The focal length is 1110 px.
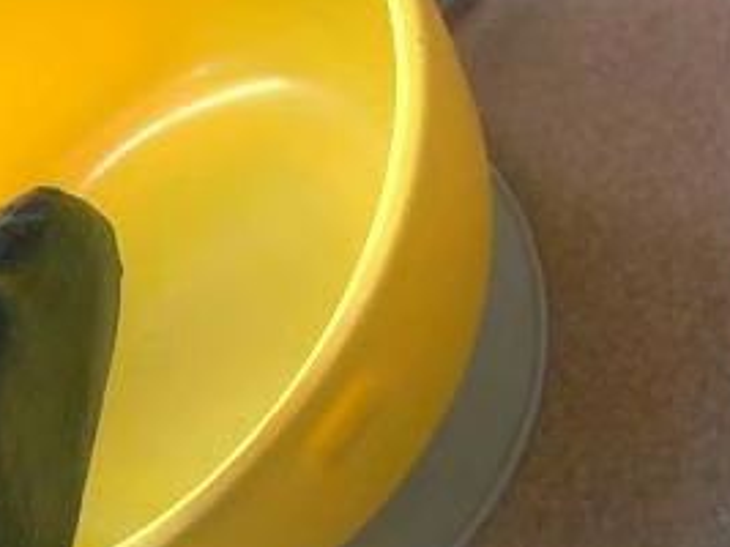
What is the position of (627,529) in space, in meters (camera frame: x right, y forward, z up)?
(0.036, 0.155, -0.035)

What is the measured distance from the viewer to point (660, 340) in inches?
6.43

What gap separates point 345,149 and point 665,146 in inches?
2.02

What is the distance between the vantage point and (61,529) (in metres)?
0.085

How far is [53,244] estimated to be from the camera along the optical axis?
87mm

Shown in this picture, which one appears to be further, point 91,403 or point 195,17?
point 195,17

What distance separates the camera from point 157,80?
0.187 metres

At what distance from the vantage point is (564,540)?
158mm

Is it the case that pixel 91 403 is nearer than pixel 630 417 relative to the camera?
Yes

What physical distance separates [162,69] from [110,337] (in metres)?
0.094

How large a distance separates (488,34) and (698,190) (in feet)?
0.172

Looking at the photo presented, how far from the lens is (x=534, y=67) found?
0.193 meters

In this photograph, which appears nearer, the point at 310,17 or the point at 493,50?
the point at 310,17

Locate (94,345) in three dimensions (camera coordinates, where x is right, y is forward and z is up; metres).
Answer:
(-0.023, 0.094, -0.006)

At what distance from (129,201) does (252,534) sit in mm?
90

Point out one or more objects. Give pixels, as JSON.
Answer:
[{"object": "flat grey disc", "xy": [438, 469]}]

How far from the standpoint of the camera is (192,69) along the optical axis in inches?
7.26

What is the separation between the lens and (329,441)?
0.375 feet
